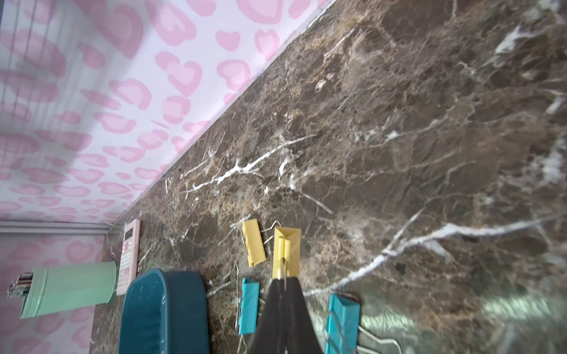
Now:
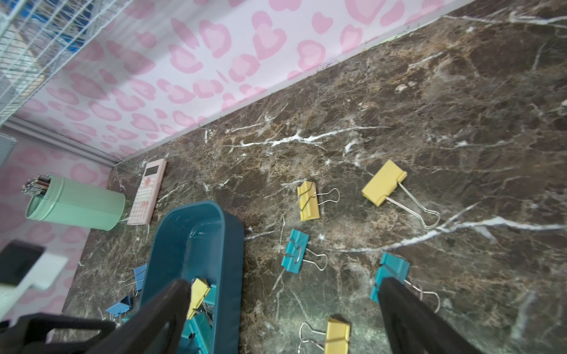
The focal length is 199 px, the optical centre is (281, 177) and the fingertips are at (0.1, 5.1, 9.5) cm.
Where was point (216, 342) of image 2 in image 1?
out of view
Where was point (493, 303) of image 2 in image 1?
[463, 348]
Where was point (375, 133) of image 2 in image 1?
[304, 145]
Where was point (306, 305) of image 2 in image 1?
out of view
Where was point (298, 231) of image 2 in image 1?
[248, 280]
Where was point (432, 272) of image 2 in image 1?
[387, 312]
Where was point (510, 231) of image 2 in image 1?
[467, 242]
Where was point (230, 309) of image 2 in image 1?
out of view
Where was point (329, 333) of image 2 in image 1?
out of view
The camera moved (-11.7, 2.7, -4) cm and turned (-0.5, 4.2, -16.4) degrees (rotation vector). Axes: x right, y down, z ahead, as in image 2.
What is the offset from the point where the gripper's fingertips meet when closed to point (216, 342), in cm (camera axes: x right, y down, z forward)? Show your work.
Match in image 1: out of view, so can't triangulate
Estimated depth ~ 23.2 cm
Right of the camera ~ -7.5 cm
Down from the camera ~ 18.0 cm
Offset = (right, down, depth) - fingertips = (-7.5, 18.0, 23.2) - (0.1, 5.1, 9.5) = (-7.6, 12.9, 13.7) cm
If I closed now, would that point be between the fingertips? no
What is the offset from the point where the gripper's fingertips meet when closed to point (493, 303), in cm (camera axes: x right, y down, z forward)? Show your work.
Match in image 1: (463, 348)
Lens distortion: small
Corrected for the turn = (463, 348) rotated by (0.5, -4.2, 16.4) degrees = (386, 376)
Parallax in x = 386 - 493 = -107 px
Pixels from centre = 386 - 281 = 105 px
Depth = (focal length * move right - pixels from centre * move ahead) / parallax = (199 * (-11.7) - 105 * (-4)) / (-107) = (-2328.3 - (-420)) / (-107) = -1908.3 / (-107) = 17.8 cm
Right of the camera ~ 19.1 cm
Down from the camera ~ 10.5 cm
Offset = (right, down, depth) - fingertips = (19.1, 10.5, 17.8) - (0.1, 5.1, 9.5) = (19.0, 5.4, 8.3) cm
If I closed now, would that point be between the fingertips? no
